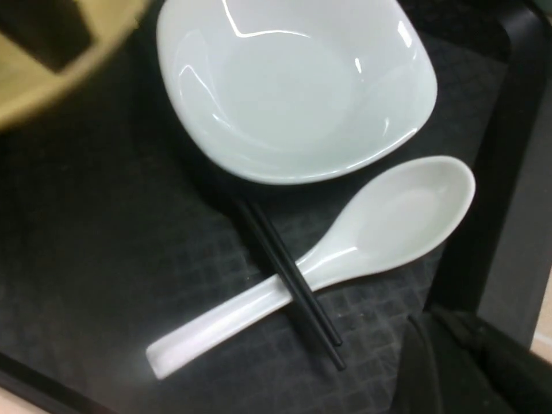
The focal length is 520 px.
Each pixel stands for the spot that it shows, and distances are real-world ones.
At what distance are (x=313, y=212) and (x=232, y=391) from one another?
0.310 ft

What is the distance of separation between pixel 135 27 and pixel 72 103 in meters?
0.058

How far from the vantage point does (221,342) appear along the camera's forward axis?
0.237 meters

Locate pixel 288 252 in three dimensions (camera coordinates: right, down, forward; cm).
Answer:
(0.6, 2.2, 25.1)

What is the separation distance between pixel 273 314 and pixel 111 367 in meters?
0.077

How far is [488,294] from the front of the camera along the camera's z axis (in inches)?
8.99

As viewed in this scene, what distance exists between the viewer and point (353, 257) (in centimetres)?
24.8

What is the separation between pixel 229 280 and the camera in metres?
0.248

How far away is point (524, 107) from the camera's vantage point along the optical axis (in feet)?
0.905

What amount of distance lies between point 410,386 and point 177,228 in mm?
177

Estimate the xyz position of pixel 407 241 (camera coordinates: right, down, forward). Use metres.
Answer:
(0.060, 0.016, 0.243)

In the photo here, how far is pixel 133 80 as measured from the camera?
281 millimetres

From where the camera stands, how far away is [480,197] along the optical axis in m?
0.264

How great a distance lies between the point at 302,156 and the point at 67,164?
11.9cm

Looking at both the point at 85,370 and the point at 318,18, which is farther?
the point at 318,18

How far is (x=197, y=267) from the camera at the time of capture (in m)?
0.249

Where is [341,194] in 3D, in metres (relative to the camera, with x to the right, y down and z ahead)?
(0.034, -0.007, 0.270)

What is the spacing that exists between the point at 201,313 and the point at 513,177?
0.523 feet

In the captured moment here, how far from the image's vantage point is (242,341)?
0.782 ft
